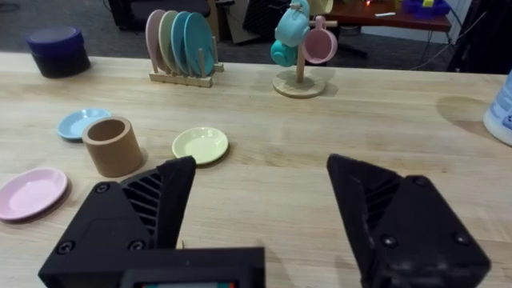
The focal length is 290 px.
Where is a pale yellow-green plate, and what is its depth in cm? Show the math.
Pixel: (200, 144)
Edge pixels: (171, 147), (228, 147)
Size in the image = 228 - 171 = 57 px
Actual size: about 8.1 cm
Depth = focal length * actual size / size in the image = 290 * 8.1 / 57 = 41.2 cm
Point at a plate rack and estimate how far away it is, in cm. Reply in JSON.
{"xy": [182, 80], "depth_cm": 56.7}
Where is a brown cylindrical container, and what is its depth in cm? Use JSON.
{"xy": [112, 146], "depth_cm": 35.4}
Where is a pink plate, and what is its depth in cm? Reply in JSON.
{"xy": [30, 193], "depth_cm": 35.7}
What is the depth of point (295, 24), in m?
0.44
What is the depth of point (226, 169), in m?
0.40
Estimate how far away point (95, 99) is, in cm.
53.0
